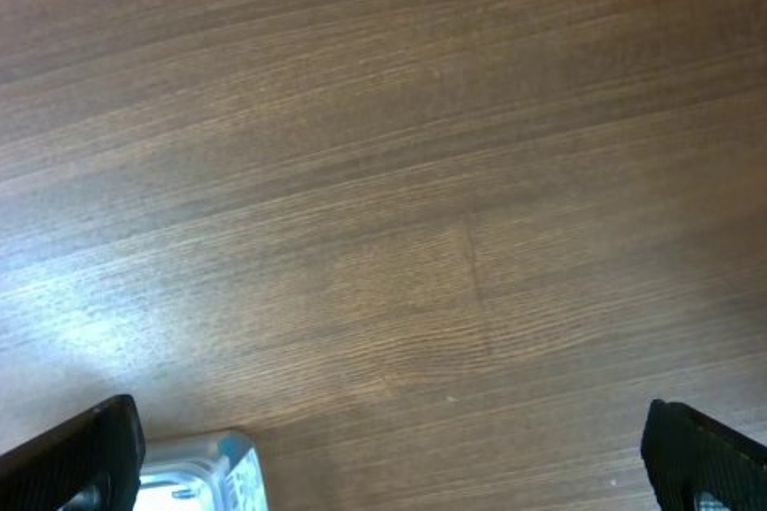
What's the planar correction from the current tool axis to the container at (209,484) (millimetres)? Left by 106 mm, then down by 169 mm
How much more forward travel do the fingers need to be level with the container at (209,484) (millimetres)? Around 125 mm
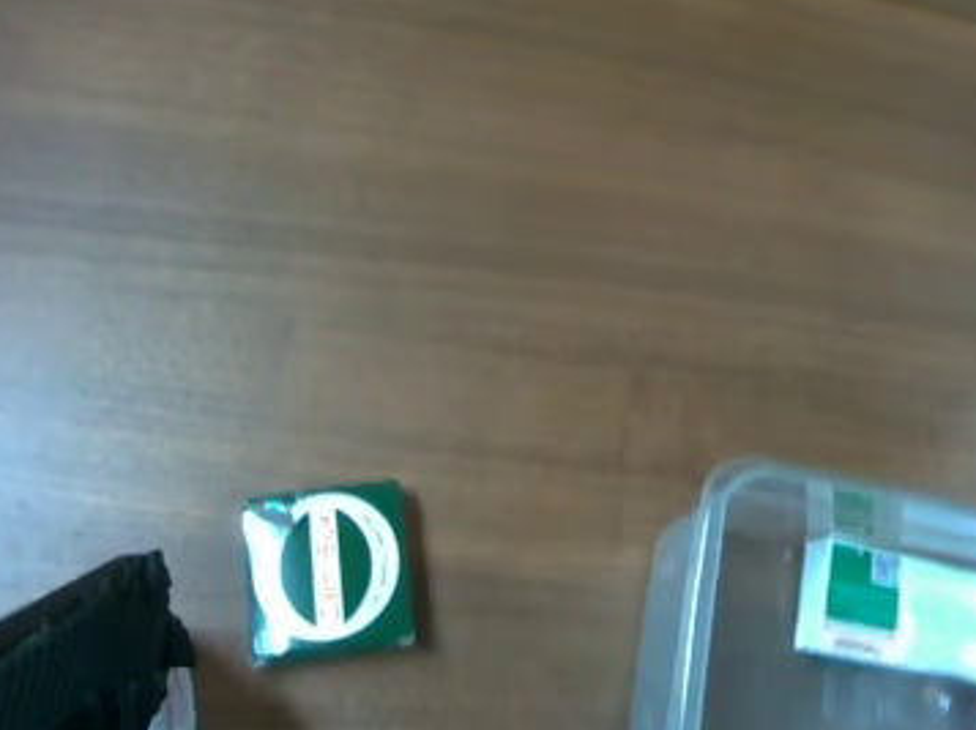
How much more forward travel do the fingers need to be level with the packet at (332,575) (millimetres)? Around 193 mm
